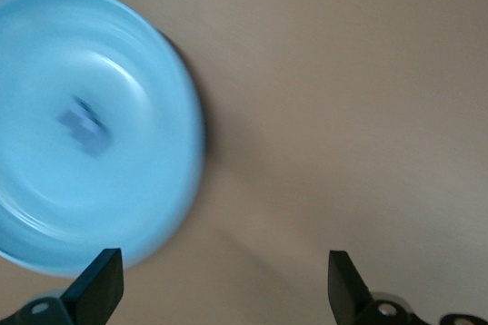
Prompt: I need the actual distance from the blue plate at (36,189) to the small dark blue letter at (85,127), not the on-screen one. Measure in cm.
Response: 6 cm

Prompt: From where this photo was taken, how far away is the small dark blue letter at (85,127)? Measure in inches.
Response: 10 in

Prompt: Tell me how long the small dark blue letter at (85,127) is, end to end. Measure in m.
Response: 0.04 m

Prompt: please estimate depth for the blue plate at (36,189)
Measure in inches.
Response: 10 in

